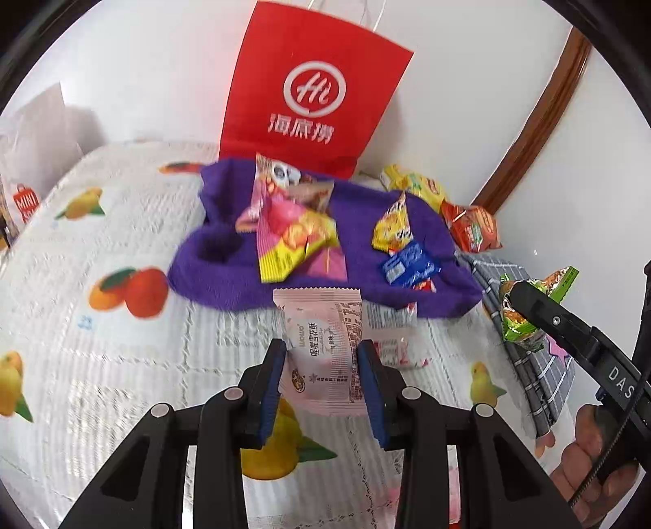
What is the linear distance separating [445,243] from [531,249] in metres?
0.404

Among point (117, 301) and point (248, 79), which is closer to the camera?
point (117, 301)

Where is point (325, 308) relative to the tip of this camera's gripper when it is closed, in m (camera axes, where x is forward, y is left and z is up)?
(0.001, -0.003, 0.021)

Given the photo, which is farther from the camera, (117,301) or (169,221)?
(169,221)

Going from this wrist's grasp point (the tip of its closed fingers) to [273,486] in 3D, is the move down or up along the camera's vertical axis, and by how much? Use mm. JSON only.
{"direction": "down", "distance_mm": 96}

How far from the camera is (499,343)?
0.952 ft

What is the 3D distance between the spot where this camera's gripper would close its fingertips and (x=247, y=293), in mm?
82

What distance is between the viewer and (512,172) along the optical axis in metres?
0.498

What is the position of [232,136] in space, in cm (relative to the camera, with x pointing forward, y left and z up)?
(30.4, 12.8, 21.1)

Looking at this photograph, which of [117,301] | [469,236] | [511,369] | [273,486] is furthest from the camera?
[469,236]

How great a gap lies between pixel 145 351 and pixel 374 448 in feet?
0.613

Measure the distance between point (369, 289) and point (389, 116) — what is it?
40.1 centimetres

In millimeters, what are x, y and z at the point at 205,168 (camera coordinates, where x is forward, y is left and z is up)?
(287, 155, 154)

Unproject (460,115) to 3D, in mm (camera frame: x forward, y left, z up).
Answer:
(406, -316, 376)

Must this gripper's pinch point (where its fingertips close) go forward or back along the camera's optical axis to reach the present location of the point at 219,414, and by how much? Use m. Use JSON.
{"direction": "back", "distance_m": 0.066}

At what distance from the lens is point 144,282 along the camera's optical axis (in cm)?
17.9

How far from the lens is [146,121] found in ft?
1.021

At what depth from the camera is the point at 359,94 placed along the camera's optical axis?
275mm

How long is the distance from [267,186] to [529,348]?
1.346ft

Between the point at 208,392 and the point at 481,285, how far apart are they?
396 millimetres

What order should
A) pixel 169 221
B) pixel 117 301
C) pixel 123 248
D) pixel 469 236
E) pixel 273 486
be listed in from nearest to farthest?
1. pixel 273 486
2. pixel 117 301
3. pixel 123 248
4. pixel 169 221
5. pixel 469 236

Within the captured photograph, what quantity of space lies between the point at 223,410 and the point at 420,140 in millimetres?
587

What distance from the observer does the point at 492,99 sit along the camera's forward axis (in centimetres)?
36.1

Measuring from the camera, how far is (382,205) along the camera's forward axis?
38.0cm

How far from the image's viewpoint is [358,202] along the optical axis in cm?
36.7

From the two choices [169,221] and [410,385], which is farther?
[169,221]

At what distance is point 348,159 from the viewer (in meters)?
0.368
